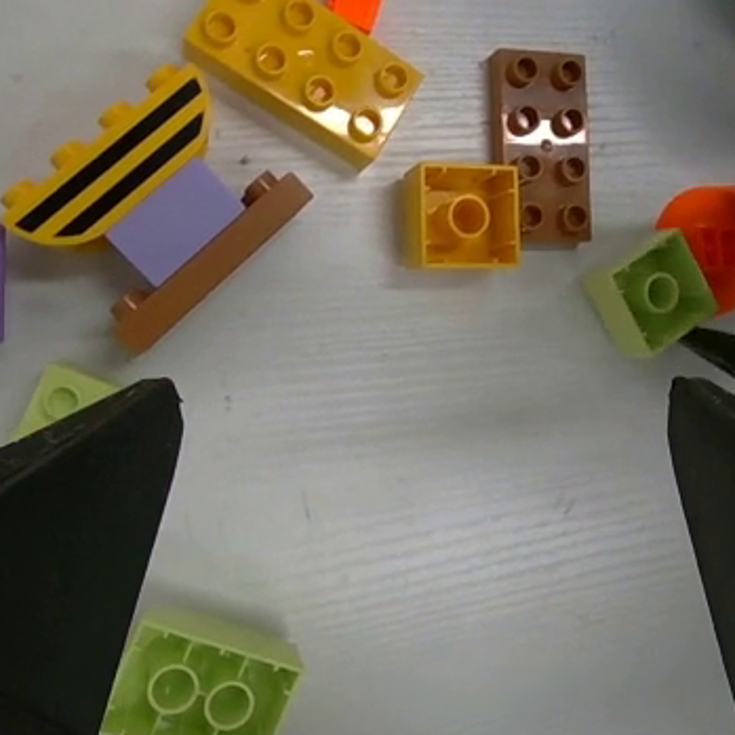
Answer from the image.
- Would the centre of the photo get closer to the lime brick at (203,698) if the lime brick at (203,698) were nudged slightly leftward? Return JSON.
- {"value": "no"}
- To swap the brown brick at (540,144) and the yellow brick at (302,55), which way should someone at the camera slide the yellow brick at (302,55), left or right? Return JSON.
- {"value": "right"}
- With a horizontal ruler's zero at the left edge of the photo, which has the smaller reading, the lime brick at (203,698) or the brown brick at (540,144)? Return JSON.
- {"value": "the lime brick"}
